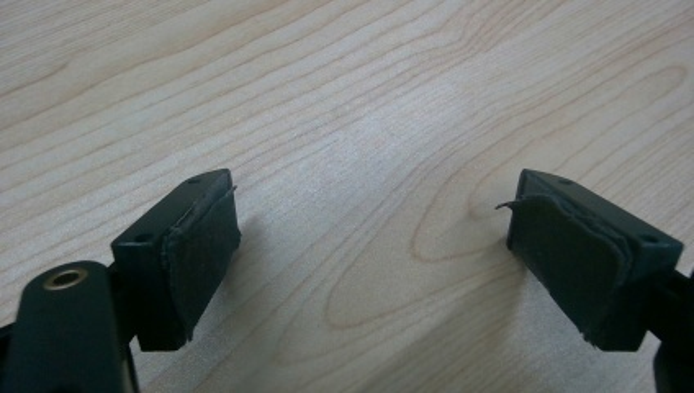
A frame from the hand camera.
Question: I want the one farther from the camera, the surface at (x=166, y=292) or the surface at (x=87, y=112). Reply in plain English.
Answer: The farther one is the surface at (x=87, y=112).

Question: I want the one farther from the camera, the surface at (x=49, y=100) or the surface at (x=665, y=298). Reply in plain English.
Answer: The farther one is the surface at (x=49, y=100).

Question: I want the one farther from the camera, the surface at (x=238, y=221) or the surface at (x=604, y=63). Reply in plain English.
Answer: The farther one is the surface at (x=604, y=63).

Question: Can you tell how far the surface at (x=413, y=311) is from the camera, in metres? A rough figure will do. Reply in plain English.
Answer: Close to 0.09 metres.

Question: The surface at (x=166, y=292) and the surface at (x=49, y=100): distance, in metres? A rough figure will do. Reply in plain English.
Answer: About 0.11 metres, straight-line.

